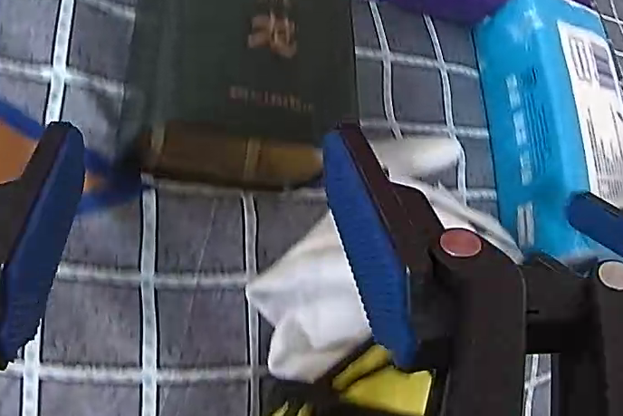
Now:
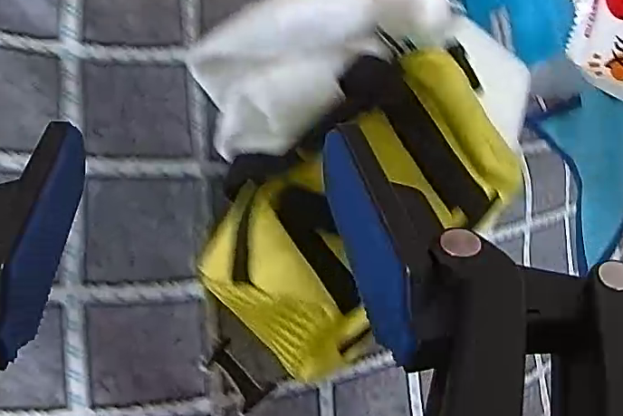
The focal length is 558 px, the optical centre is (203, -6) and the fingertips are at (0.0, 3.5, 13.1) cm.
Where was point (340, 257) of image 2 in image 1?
out of view
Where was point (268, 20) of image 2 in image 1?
[318, 268]
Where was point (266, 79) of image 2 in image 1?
[311, 308]
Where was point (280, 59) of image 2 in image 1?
[322, 295]
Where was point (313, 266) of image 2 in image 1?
out of view
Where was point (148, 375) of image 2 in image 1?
out of view
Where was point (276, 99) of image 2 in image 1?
[319, 328]
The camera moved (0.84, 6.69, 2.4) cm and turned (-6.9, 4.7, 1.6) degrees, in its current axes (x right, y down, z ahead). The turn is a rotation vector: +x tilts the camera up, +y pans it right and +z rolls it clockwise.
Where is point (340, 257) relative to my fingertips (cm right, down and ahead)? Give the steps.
Match in image 1: out of view, so can't triangulate
Depth ≈ 14.8 cm
Right of the camera ≈ 4.0 cm
Down from the camera ≈ 7.7 cm
Offset = (right, down, depth) - fingertips = (4.0, 7.7, 14.8) - (0.0, 3.5, 13.1) = (4.0, 4.2, 1.7) cm
If I closed now, would that point be between the fingertips? no
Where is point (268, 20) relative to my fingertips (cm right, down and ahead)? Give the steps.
Match in image 1: (318, 268)
Lens distortion: too large to triangulate
Depth ≈ 17.1 cm
Right of the camera = (x - centre x) × depth / focal length = (268 - 203) × 17.1 / 558 = 2.0 cm
Down from the camera = (y - centre y) × depth / focal length = (20 - (-6)) × 17.1 / 558 = 0.8 cm
Offset = (right, down, depth) - fingertips = (2.0, 0.8, 17.1) - (0.0, 3.5, 13.1) = (2.0, -2.7, 4.0) cm
If I closed now, would that point be between the fingertips? no
